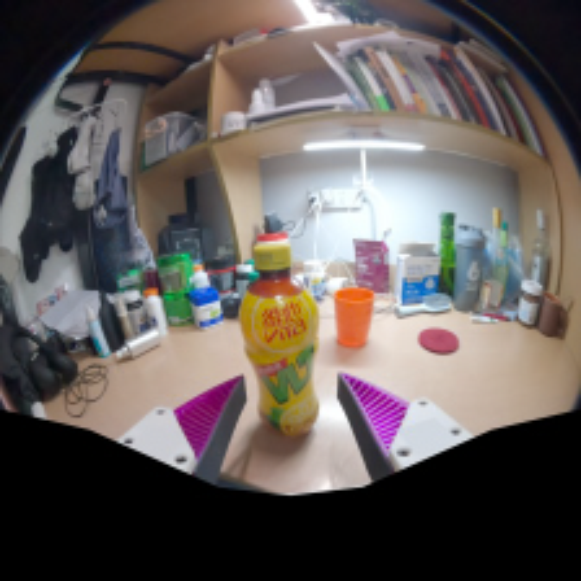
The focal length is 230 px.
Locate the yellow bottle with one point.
(281, 333)
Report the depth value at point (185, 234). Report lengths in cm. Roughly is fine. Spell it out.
Sixty-five centimetres
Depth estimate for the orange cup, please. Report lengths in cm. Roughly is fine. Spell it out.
Thirty-seven centimetres
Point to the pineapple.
Can't see any pineapple
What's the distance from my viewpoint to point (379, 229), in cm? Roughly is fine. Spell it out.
Seventy-six centimetres
